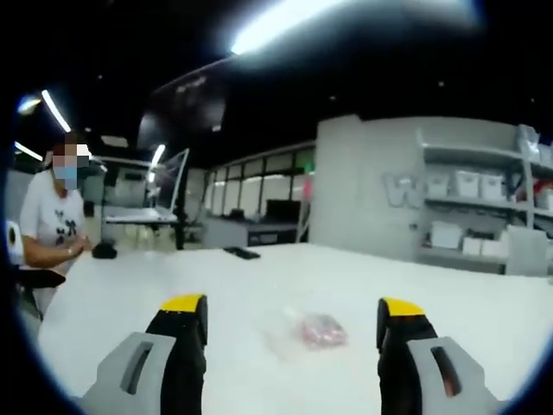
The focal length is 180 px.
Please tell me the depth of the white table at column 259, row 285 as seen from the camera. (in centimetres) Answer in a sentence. Its depth is about 43 cm.
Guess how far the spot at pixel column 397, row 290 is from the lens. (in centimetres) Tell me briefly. Roughly 42 cm from the viewpoint.
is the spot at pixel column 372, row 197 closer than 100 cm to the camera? No
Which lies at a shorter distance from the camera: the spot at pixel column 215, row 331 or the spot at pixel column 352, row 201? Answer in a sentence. The spot at pixel column 215, row 331 is closer.
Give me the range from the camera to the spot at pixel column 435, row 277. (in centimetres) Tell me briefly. 50 cm or so.
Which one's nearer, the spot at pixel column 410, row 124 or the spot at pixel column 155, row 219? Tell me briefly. the spot at pixel column 155, row 219
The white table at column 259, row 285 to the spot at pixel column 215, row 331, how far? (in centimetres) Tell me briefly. approx 21 cm
